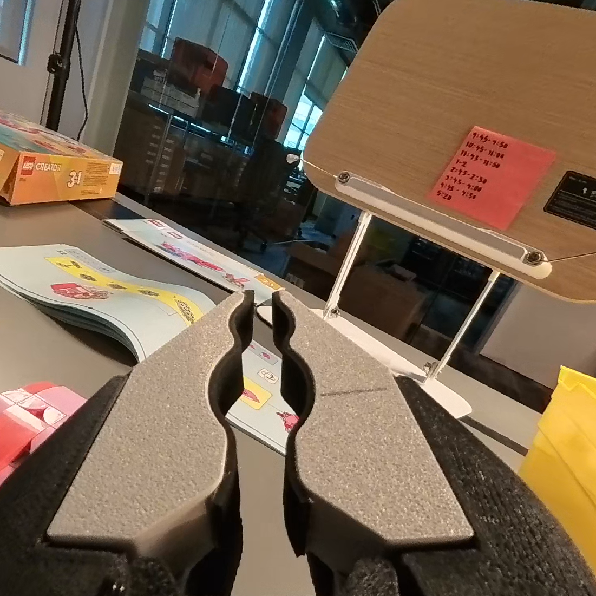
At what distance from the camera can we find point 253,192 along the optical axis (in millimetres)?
4442

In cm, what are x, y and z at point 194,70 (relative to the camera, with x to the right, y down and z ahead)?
(-95.3, -197.6, 398.8)

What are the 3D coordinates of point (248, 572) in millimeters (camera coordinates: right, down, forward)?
(-22, 120, 178)

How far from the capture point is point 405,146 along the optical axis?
46.2cm

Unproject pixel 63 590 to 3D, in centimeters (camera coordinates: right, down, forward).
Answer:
(-3.2, 3.9, 5.2)

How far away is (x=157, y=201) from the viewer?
13.081 feet

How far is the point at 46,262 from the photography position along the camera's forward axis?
1.239ft

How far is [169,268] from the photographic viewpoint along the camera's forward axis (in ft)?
1.636

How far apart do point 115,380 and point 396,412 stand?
6.0 cm

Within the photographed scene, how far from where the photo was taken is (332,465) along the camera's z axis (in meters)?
0.074

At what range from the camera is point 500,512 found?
0.222ft

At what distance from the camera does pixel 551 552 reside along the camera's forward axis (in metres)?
0.062

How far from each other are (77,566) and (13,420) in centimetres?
10.9

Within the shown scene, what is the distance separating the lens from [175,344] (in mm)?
104
